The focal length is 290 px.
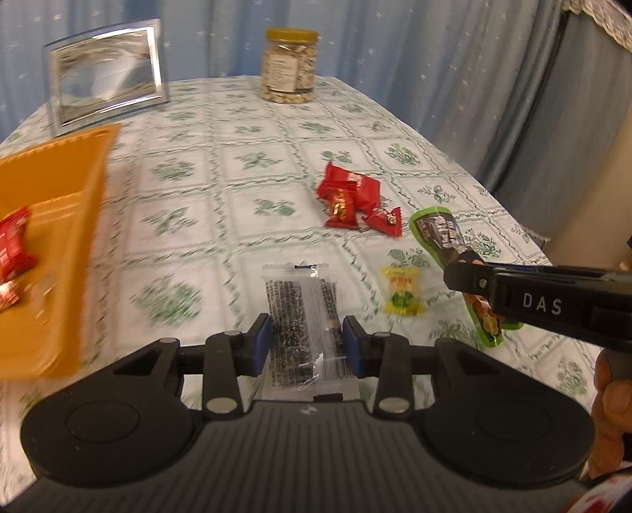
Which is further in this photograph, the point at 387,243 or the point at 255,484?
the point at 387,243

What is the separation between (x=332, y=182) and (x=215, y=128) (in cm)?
21.4

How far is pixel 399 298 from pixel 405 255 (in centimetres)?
5.5

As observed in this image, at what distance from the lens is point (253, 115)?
0.415 meters

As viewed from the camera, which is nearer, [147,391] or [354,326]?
[147,391]

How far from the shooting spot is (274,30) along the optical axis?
0.392 meters

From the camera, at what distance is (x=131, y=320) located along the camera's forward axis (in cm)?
17.1

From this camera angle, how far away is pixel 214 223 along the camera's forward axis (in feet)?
0.808

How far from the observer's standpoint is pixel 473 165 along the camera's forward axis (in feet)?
3.665

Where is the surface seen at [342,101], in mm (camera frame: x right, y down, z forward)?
(66, -285, 515)

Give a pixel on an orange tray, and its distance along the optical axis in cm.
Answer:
[59, 205], 23.2 cm

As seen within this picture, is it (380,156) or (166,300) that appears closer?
(166,300)

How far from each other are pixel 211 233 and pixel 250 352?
0.162 metres

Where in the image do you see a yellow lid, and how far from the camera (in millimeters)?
(292, 35), 394 millimeters

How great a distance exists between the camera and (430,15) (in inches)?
23.62

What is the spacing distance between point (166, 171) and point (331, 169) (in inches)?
7.05

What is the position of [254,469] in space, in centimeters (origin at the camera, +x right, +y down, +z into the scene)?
(-1.0, 4.0, 4.1)

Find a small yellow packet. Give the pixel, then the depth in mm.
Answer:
(402, 290), 212 mm

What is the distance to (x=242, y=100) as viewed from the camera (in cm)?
46.8

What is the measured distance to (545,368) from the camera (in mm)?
174
